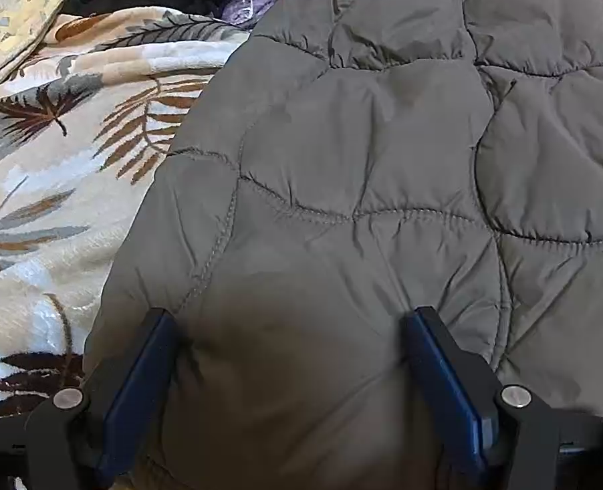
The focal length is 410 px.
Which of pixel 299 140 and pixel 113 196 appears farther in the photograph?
pixel 113 196

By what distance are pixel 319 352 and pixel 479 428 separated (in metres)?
0.05

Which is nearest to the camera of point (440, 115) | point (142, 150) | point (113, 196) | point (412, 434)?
point (412, 434)

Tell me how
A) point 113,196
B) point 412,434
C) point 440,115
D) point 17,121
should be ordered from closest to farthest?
1. point 412,434
2. point 440,115
3. point 113,196
4. point 17,121

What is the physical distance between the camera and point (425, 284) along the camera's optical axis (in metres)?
0.11

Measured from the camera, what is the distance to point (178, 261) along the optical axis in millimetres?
131

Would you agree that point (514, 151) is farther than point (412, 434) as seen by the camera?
Yes

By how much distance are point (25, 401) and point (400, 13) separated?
261mm

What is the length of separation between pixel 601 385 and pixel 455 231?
64 millimetres

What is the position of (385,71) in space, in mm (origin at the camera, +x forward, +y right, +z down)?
(172, 39, -78)

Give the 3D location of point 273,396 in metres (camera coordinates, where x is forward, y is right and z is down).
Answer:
(0.100, -0.007, 0.039)

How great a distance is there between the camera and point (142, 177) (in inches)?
10.81

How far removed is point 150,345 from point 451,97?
137mm

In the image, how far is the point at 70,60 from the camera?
1.245ft

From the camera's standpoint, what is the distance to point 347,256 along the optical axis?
12.1cm

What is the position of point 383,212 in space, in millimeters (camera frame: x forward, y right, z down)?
(127, 26, -10)

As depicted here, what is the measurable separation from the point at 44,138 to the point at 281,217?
0.31 meters

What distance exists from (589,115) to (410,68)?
81 millimetres

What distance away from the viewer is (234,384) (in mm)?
104

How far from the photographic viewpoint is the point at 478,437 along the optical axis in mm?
67

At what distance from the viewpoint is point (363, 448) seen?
0.09 m

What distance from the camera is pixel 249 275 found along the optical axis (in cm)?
12.1

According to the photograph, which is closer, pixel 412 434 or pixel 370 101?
pixel 412 434
